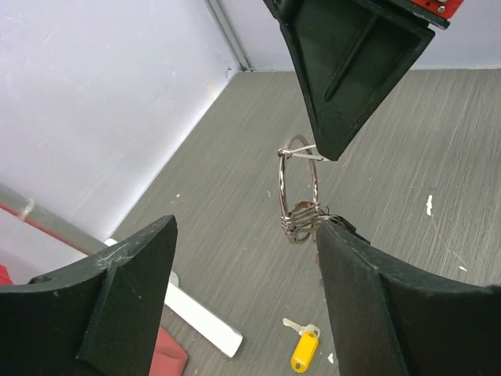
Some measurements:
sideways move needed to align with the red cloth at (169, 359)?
Left 10.7 cm

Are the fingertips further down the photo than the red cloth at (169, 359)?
No

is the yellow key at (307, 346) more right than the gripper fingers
Yes

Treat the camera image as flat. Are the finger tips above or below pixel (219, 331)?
Above

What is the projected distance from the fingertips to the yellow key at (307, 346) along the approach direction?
0.5 cm

